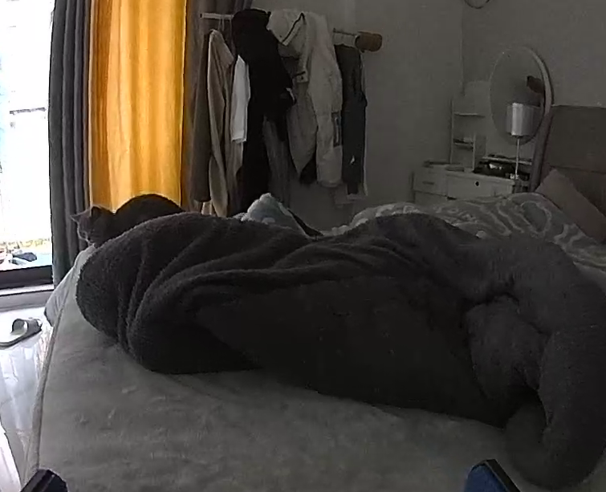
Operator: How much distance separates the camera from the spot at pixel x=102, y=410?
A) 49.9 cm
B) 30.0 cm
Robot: A
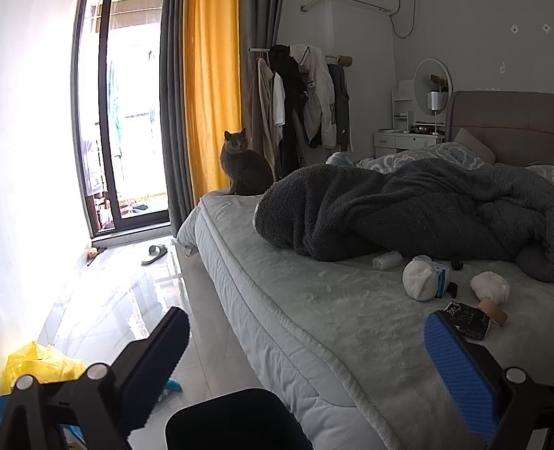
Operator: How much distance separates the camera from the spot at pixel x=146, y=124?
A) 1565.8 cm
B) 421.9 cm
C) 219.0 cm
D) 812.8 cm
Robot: C
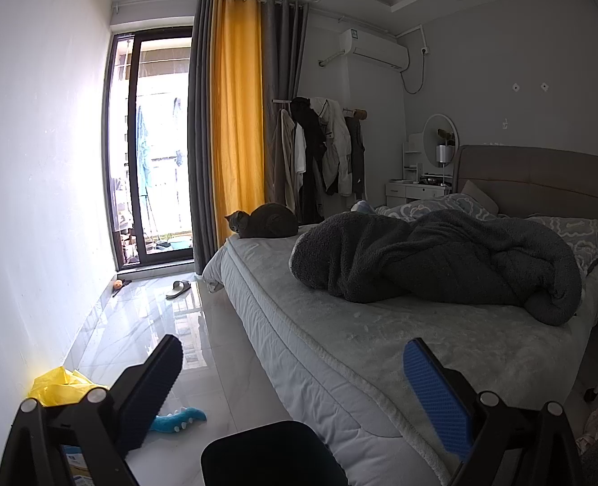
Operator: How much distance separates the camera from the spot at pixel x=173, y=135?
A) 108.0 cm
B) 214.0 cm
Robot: B
